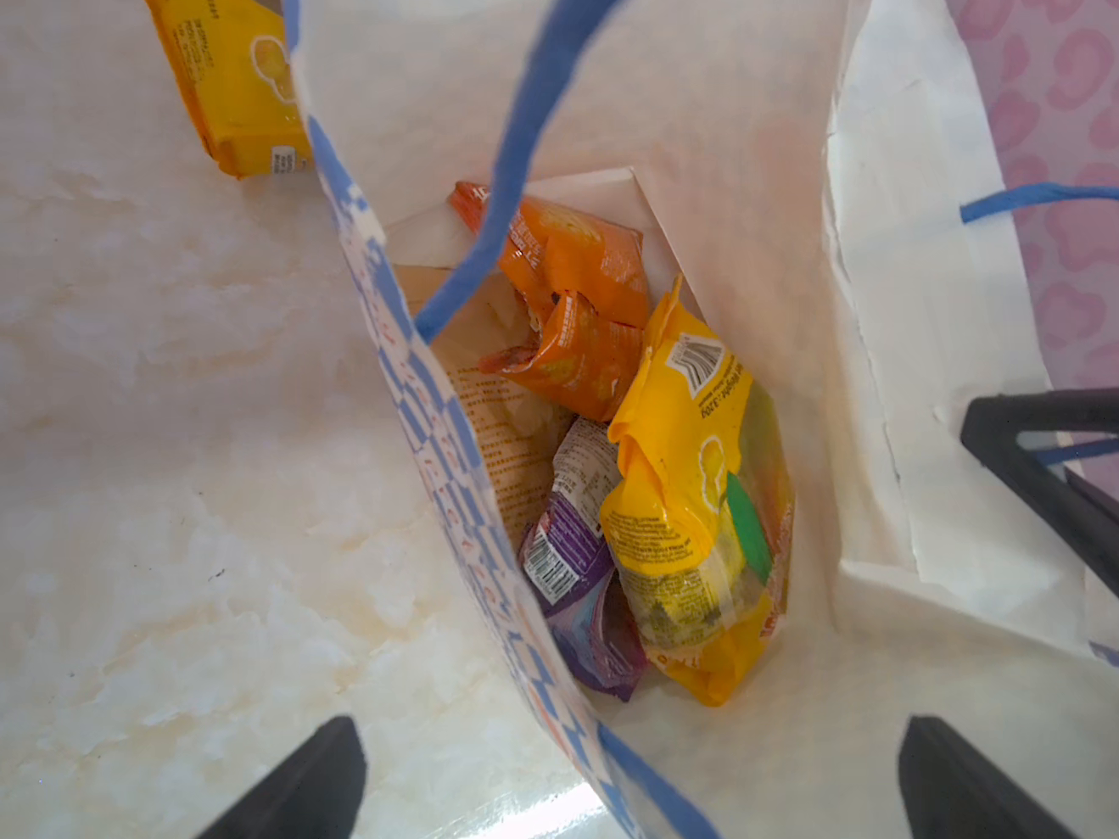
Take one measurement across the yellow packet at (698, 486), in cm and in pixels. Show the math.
Real size: about 16.4 cm
Endpoints: (682, 685), (712, 331)
Size in pixels = sqrt((712 - 682)^2 + (685 - 331)^2) = 355 px
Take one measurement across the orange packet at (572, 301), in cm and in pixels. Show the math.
Real size: about 9.2 cm
Endpoints: (541, 394), (600, 219)
Size in pixels = sqrt((600 - 541)^2 + (394 - 219)^2) = 185 px
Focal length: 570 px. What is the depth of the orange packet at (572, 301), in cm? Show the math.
Depth = focal length * real size / size in pixels = 570 * 9.2 / 185 = 28.3 cm
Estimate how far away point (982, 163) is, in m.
0.179
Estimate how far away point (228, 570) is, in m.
0.334
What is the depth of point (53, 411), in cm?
33.0
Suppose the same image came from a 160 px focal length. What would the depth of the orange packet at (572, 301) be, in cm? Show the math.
Depth = focal length * real size / size in pixels = 160 * 9.2 / 185 = 8.0 cm
